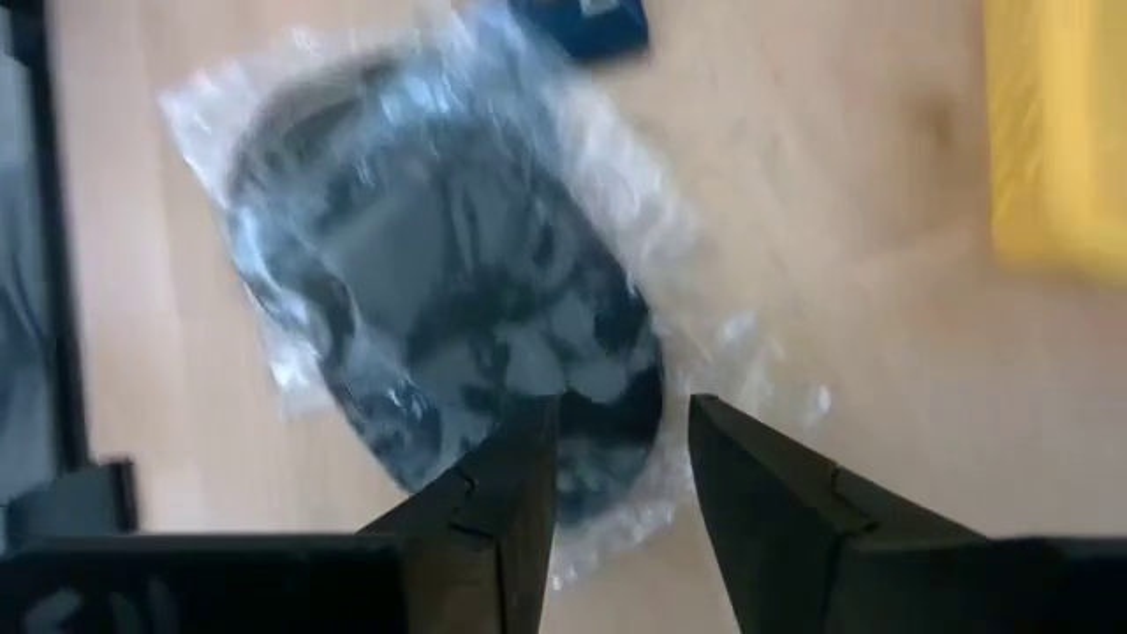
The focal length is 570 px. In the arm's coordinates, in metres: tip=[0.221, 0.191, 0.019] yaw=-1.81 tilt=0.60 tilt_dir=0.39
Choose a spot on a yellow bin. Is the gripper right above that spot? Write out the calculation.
Yellow bin: pixel (1053, 37)
Where the gripper would land: (638, 413)
Error right in the image: about 0.073 m
Error up in the image: about 0.062 m
Image right, in the arm's axes = (cos(yaw), sin(yaw)) = (cos(-1.81), sin(-1.81)) = (-0.237, -0.972)
Image up, in the arm's axes = (-sin(yaw), cos(yaw)) = (0.972, -0.237)
Move = error right * image right + error up * image up = 0.073 * (-0.237, -0.972) + 0.062 * (0.972, -0.237) = (0.043, -0.086) m
Target = tip + move = (0.221, 0.191) + (0.043, -0.086) = (0.264, 0.105) m
Distance to move = sqrt(0.043^2 + (-0.086)^2) = 0.096 m
Lined up (within 0.02 m)? 0.096 >= 0.02, so no
